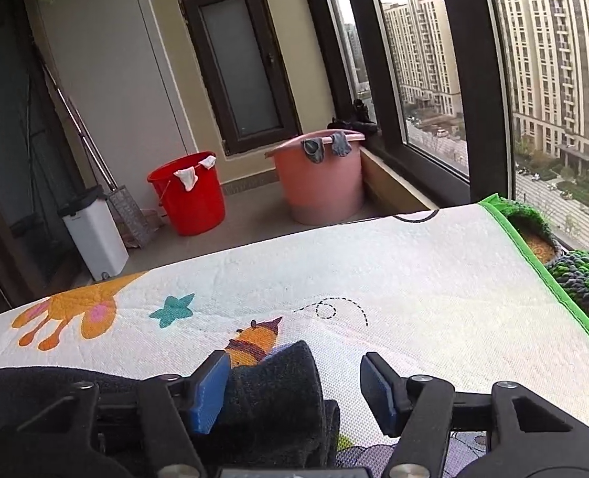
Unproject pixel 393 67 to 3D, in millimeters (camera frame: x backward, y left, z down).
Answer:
(-1308, -358, -634)

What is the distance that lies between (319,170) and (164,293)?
3.889 ft

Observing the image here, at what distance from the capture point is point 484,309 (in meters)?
0.252

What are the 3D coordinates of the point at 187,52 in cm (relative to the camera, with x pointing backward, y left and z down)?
(-186.9, 56.6, -100.6)

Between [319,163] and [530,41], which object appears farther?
[319,163]

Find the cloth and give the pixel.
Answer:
(280, 394)

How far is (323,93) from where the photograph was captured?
6.685 feet

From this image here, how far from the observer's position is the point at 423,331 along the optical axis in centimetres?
23.6

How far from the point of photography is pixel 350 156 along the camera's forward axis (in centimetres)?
146.7

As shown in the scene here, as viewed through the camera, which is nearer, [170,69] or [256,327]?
[256,327]

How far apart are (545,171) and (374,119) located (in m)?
1.088

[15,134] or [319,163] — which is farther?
[15,134]

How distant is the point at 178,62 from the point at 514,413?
2.171m

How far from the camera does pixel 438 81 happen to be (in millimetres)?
1018

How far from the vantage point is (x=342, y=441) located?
165 mm

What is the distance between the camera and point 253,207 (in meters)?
1.920

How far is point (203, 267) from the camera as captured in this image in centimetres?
37.0

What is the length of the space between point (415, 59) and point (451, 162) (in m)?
0.358
